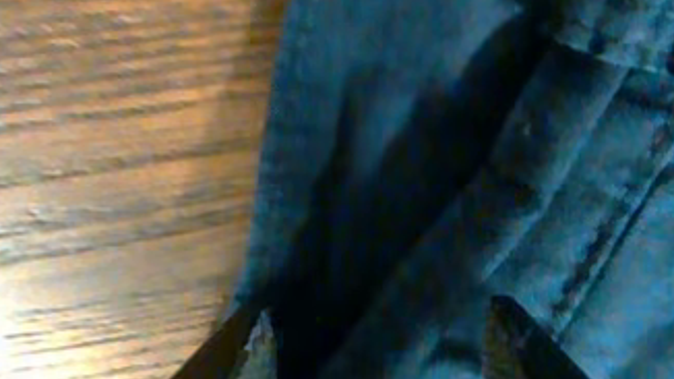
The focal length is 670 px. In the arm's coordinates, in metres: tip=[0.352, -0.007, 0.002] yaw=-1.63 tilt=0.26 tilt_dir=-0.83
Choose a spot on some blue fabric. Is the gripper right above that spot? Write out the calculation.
Blue fabric: at (660, 92)
Going straight down, the gripper lands at: (365, 286)
Gap right in the picture ≈ 0.048 m
Gap up in the picture ≈ 0.030 m
Picture right, in the arm's axes = (cos(yaw), sin(yaw)) = (cos(-1.63), sin(-1.63)) = (-0.059, -0.998)
Picture up, in the arm's axes = (-sin(yaw), cos(yaw)) = (0.998, -0.059)
Move = gap right × picture right + gap up × picture up = 0.048 × (-0.059, -0.998) + 0.030 × (0.998, -0.059) = (0.027, -0.050) m
Goal = tip + move = (0.352, -0.007) + (0.027, -0.050) = (0.379, -0.057) m
Distance to move = √(0.027² + (-0.050)²) = 0.057 m
Lined up (within 0.02 m)? 0.057 ≥ 0.02, so no
